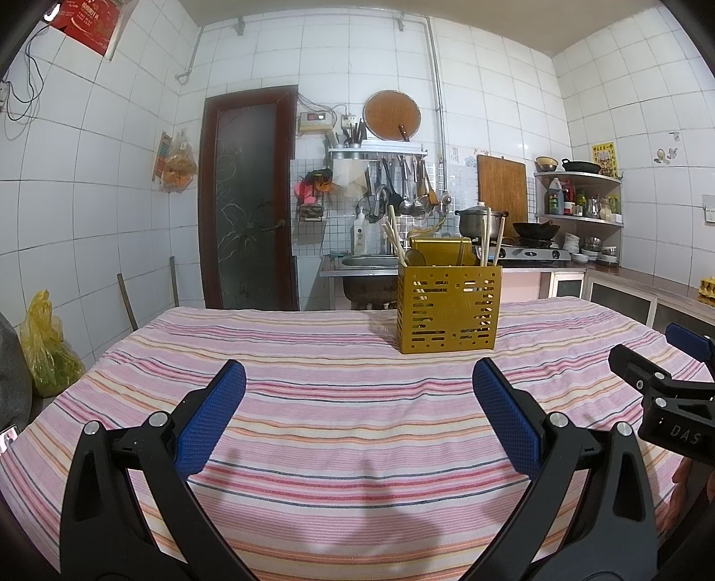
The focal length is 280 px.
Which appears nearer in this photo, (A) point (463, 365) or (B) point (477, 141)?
(A) point (463, 365)

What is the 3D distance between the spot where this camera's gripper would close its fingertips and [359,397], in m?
0.18

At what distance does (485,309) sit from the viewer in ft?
1.25

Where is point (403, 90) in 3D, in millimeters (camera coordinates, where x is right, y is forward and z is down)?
(307, 1482, -1287)

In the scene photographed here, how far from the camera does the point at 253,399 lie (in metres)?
0.27

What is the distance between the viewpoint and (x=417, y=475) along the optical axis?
0.17 meters

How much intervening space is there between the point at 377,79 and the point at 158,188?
1.59m

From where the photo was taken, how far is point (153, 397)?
23.5cm

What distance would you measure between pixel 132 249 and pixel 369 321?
4.683 ft

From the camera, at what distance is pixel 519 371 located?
0.31 meters

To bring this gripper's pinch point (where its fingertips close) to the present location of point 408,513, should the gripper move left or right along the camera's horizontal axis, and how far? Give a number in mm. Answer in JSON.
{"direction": "right", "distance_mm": 35}

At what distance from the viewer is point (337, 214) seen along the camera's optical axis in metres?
1.61

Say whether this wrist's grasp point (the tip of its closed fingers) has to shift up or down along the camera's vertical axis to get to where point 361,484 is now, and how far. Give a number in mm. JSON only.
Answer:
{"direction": "down", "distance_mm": 114}

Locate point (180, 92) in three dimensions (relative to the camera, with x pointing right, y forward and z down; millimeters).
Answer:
(-1276, 1315, -1392)

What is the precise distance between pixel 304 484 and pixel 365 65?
6.733ft

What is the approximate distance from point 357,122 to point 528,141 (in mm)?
1335

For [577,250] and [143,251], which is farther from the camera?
[577,250]

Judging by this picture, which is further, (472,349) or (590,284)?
(590,284)

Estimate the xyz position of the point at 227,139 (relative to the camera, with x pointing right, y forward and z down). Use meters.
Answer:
(-0.843, 1.473, -0.948)

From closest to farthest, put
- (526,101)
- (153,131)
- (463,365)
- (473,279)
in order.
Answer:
(463,365), (473,279), (153,131), (526,101)

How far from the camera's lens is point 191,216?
5.055 feet

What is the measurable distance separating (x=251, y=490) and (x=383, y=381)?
0.659 ft

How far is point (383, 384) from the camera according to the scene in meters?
0.31

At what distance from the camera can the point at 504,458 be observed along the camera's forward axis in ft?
0.57

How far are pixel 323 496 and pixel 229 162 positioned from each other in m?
1.83

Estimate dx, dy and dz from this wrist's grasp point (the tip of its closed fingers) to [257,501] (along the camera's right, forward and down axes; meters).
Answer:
(-0.071, 0.012, 0.120)

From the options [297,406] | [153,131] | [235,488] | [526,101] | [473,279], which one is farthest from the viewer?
[526,101]
